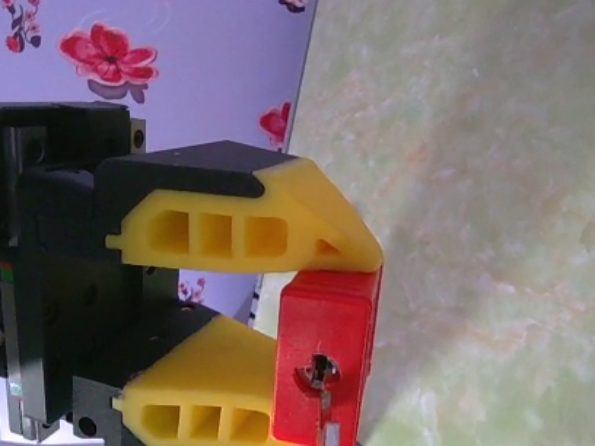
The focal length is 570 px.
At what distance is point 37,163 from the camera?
0.147 m

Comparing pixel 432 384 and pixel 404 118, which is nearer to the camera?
pixel 432 384

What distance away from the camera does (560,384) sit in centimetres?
37.1

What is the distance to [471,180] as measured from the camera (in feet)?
1.546

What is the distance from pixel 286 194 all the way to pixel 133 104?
26.52 inches

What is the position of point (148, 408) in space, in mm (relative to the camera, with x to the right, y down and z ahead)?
(-40, 50, 149)

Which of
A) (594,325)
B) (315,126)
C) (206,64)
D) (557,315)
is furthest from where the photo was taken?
(206,64)

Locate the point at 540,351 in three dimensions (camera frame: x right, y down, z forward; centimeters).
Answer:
(17.1, 9.1, 38.8)

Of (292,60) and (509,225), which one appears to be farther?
(292,60)

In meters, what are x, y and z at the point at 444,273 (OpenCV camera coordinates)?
(0.125, 0.043, 0.481)

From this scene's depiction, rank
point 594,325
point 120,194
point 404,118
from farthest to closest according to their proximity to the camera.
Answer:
point 404,118, point 594,325, point 120,194

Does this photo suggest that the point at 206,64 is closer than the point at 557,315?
No

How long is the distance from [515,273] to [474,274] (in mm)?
39

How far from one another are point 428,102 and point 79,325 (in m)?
0.439

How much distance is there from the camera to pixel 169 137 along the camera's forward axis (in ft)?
2.577

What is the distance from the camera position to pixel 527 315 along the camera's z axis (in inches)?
15.86

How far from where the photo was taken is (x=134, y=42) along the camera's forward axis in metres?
0.747

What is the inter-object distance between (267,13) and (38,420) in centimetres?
75.4

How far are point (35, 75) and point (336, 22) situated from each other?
0.366 metres

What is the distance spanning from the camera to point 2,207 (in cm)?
14.4

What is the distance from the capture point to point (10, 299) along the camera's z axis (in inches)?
5.80

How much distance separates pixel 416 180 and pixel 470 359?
0.174m

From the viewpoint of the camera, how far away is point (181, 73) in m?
0.779
